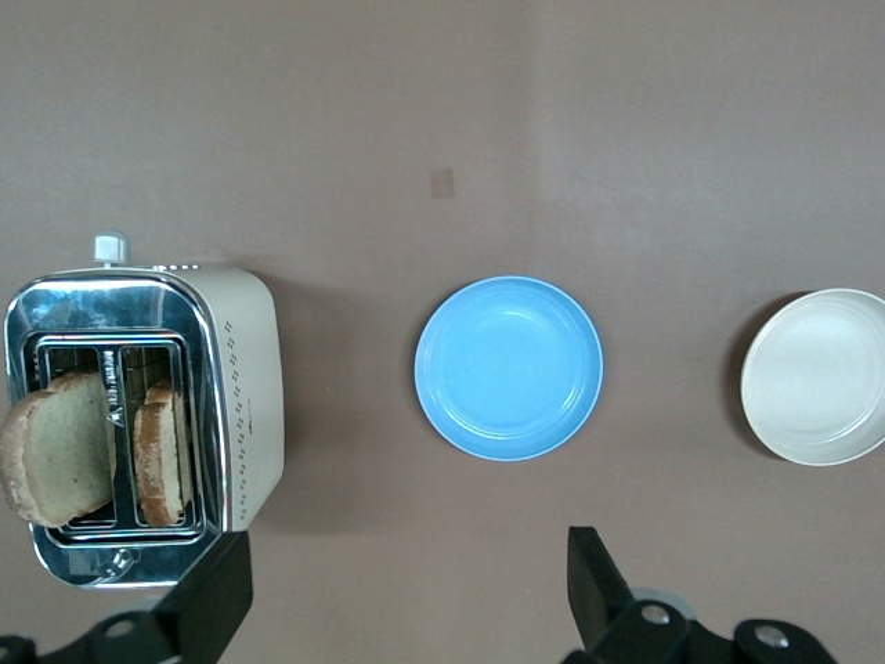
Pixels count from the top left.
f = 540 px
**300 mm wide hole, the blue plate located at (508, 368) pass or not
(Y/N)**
Y.

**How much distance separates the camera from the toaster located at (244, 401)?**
~444 mm.

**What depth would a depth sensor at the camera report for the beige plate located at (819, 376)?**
~579 mm.

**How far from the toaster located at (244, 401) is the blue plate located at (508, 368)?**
~269 mm.

